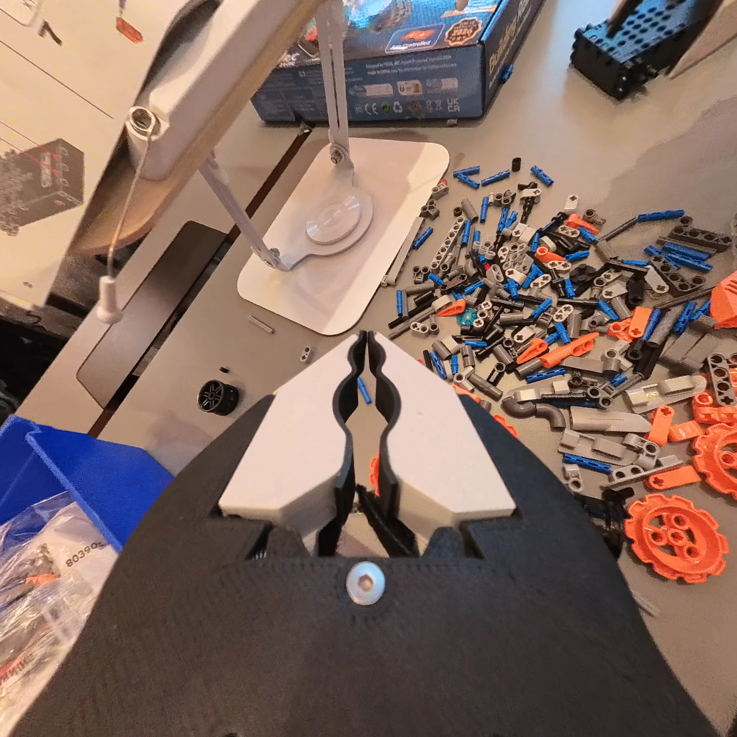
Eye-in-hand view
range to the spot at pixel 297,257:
0.321 meters
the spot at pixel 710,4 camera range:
0.223 meters
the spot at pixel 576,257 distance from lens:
0.225 meters
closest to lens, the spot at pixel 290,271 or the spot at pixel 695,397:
the spot at pixel 695,397
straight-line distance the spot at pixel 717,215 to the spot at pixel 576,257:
0.087 meters
